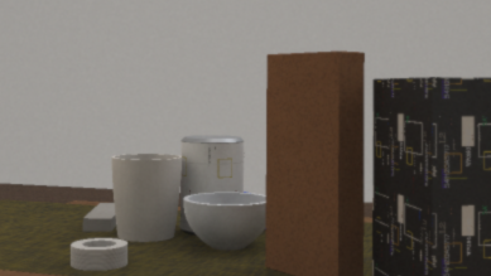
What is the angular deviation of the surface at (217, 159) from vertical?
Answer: 0°
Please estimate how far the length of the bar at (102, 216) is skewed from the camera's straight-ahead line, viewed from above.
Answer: 1°
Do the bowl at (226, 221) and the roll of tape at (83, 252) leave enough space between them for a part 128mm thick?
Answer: No
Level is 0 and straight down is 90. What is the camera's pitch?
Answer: 4°
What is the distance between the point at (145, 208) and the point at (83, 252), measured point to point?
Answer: 133mm
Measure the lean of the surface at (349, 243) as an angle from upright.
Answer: 0°
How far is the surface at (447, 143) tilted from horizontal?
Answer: 90°
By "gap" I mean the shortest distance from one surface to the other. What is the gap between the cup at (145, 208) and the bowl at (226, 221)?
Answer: 23mm
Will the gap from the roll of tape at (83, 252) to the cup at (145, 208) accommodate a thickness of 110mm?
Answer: No
